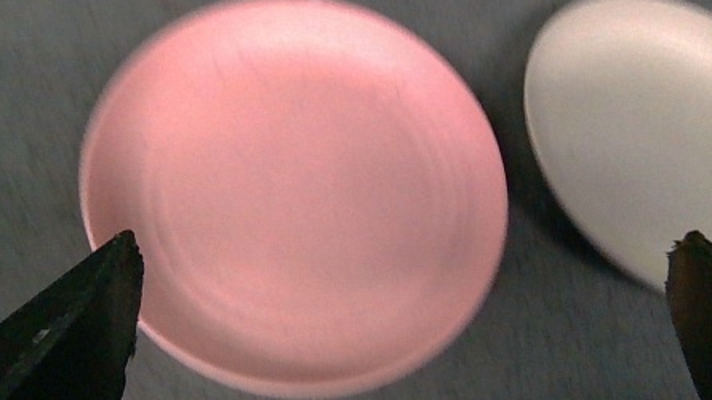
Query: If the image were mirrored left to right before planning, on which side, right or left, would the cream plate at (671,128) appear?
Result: left
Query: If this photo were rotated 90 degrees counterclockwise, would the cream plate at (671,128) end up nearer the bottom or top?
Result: top
